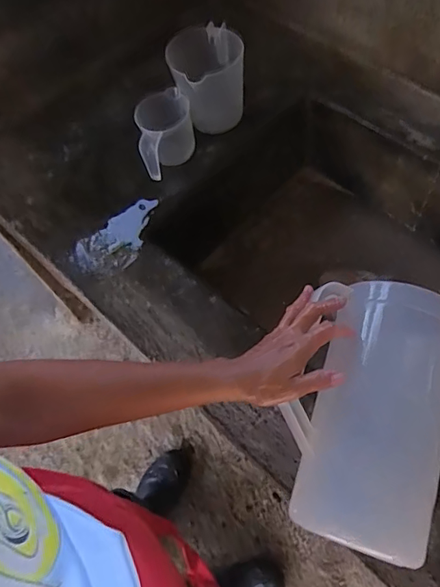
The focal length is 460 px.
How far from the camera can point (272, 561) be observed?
114.6cm

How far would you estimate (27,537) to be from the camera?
254 millimetres

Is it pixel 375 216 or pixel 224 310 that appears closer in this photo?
pixel 224 310

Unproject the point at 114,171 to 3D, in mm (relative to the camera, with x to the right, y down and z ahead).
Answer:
(-179, -217, 806)

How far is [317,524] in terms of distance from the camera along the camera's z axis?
18.17 inches

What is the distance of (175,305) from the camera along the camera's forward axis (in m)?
0.669

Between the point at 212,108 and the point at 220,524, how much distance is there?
37.66 inches

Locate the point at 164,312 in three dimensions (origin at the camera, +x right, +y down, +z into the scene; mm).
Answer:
(-75, 24, 665)

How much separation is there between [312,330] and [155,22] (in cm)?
77.5

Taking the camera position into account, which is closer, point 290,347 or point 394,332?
point 290,347

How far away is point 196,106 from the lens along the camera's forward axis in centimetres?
73.2

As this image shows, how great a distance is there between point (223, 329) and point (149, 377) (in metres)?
0.222

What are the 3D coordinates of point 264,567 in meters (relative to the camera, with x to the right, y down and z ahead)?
(0.114, 0.639, 1.131)

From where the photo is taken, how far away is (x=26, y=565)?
0.247 meters

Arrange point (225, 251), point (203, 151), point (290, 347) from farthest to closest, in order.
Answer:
point (225, 251)
point (203, 151)
point (290, 347)

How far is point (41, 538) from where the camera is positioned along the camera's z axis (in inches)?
10.19

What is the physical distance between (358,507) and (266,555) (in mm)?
823

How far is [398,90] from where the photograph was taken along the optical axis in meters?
0.809

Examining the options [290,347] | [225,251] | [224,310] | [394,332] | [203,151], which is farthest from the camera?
[225,251]

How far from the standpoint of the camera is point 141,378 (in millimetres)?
436

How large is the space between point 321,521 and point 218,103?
0.616 metres

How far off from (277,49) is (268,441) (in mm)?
776

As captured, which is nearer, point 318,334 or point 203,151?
point 318,334
